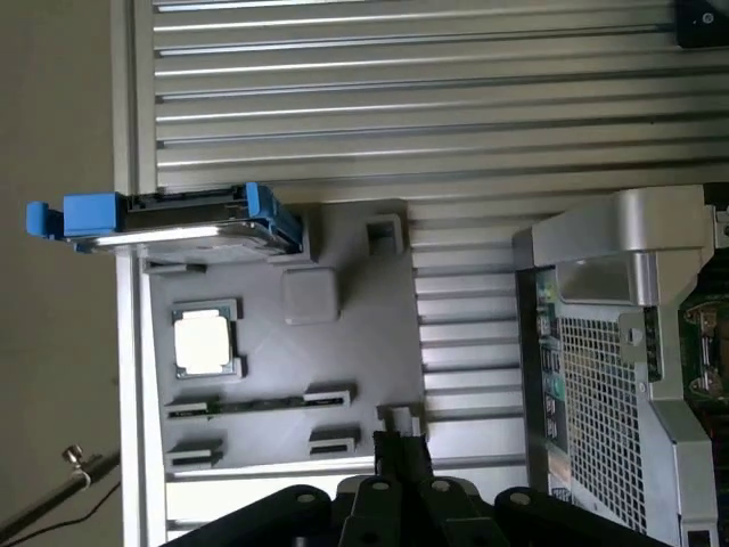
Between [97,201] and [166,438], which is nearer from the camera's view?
[97,201]

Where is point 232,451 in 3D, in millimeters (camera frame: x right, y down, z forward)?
(-105, 140, 360)

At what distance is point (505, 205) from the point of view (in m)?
0.378

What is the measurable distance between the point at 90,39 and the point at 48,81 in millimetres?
169

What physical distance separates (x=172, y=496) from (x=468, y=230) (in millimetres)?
331

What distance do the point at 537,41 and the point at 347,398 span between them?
340mm

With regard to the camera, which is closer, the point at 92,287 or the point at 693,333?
the point at 693,333

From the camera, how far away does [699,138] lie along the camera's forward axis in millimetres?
381

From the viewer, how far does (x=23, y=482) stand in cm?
120.7

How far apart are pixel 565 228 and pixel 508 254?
0.357ft

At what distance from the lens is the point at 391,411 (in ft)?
1.155

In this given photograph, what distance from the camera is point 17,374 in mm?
1219

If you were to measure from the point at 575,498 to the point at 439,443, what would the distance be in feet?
0.345

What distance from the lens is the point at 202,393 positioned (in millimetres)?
362

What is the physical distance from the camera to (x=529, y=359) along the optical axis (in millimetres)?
353

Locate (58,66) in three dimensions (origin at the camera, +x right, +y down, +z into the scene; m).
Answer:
(-0.866, -0.602, 1.259)

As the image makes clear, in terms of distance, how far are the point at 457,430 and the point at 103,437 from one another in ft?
3.902

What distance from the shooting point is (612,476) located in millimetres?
255

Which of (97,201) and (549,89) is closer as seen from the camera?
(97,201)

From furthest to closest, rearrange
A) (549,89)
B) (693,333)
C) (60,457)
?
1. (60,457)
2. (549,89)
3. (693,333)

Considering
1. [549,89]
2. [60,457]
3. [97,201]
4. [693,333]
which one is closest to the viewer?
[97,201]

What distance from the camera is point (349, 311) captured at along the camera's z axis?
1.206ft

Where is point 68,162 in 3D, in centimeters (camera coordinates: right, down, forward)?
(-82.9, -32.7, 124.7)
